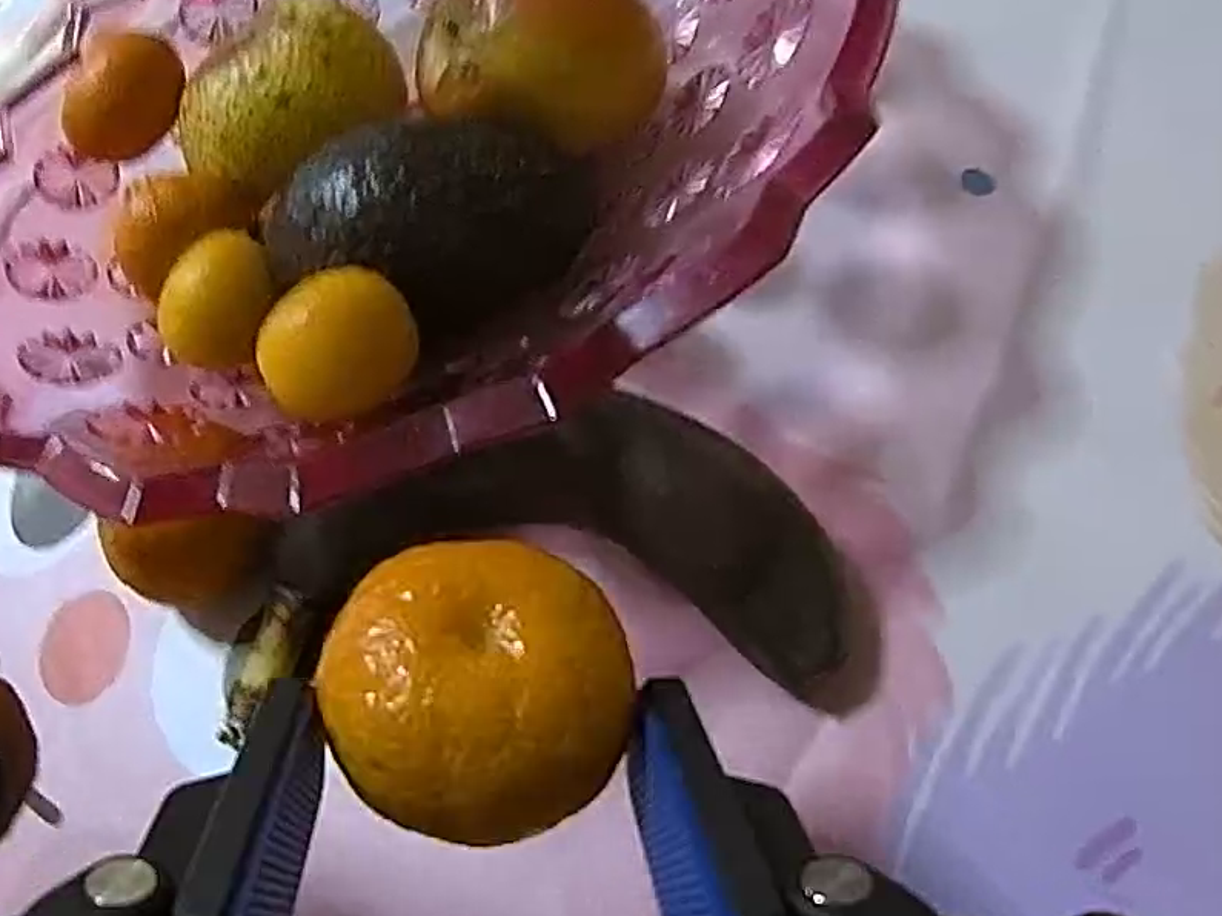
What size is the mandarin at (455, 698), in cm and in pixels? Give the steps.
Physical size ≈ 3.9 cm
Edges: (332, 748), (624, 631)
Size in the image = √((624 − 332)² + (748 − 631)²) = 315 px
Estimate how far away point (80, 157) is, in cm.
27.6
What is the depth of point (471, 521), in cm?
20.7
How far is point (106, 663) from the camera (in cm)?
24.0
